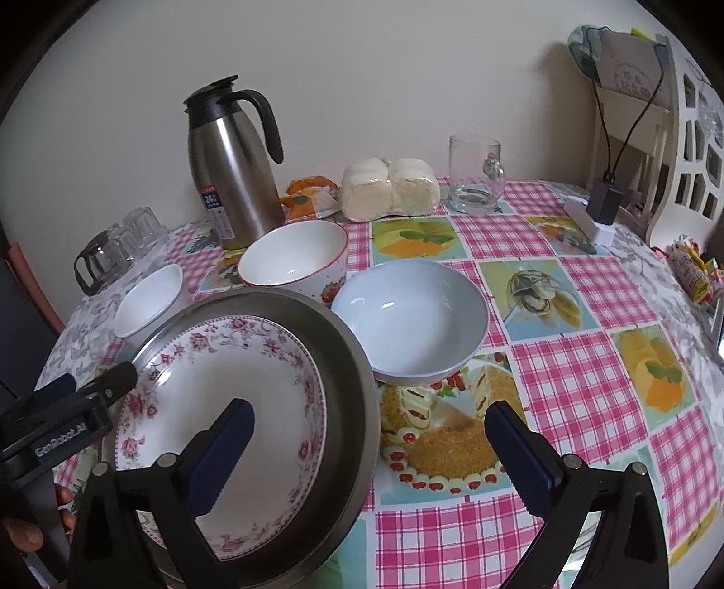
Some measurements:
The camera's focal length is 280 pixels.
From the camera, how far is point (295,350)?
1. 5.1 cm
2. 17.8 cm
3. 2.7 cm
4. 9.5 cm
2
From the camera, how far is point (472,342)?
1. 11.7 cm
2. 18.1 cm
2
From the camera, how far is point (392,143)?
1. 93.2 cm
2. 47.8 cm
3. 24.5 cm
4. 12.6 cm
2
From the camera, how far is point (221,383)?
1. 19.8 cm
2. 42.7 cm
1
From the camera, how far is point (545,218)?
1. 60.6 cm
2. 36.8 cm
2
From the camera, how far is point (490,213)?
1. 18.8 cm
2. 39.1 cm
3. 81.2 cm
2
